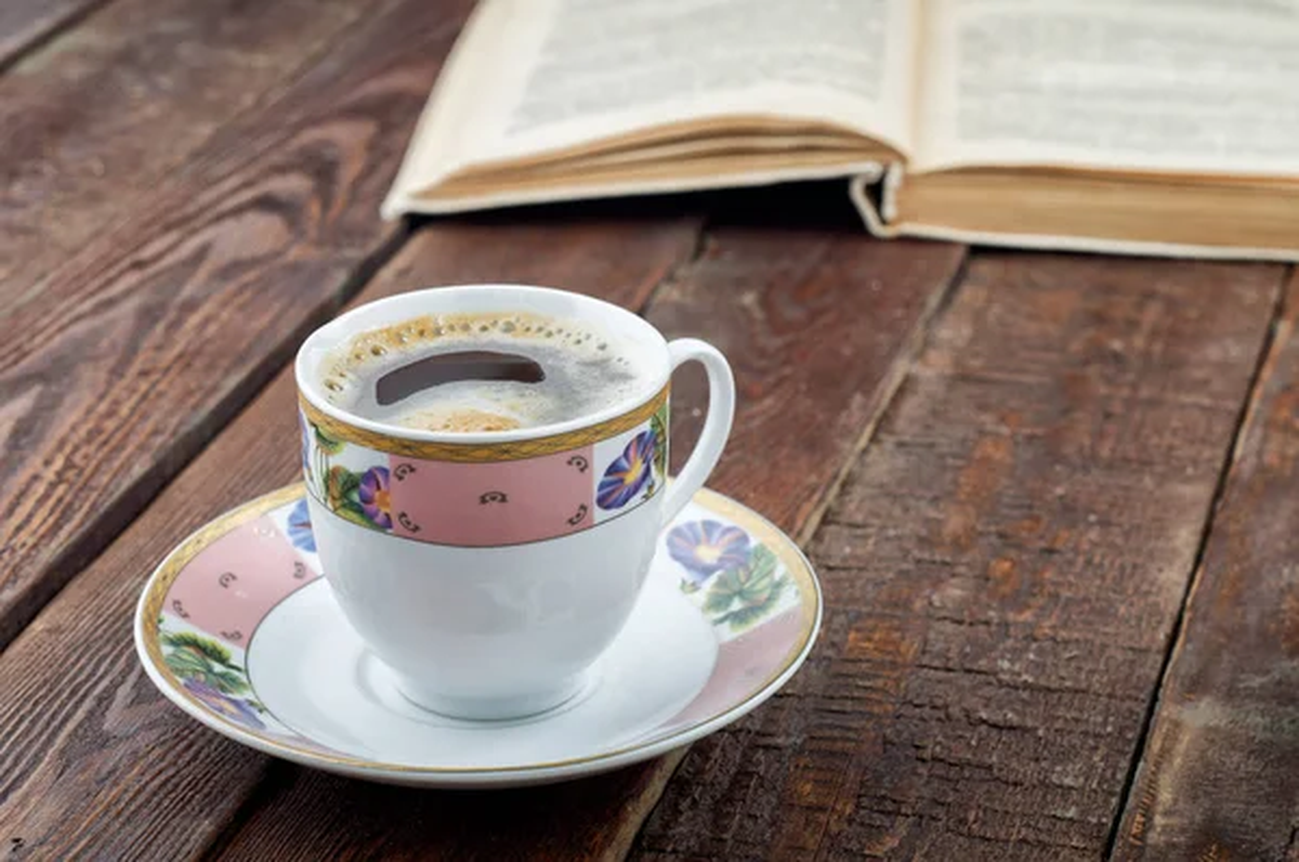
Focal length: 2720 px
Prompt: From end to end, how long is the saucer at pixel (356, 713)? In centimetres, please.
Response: close to 14.0 cm

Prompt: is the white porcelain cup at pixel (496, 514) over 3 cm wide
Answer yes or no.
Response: yes

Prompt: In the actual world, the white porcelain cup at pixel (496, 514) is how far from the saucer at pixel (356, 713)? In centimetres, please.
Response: Close to 5.8 cm.

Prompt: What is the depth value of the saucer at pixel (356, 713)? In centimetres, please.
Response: Depth: 55.8 cm.

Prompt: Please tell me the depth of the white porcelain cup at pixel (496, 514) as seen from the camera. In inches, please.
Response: Looks like 20.9 in.

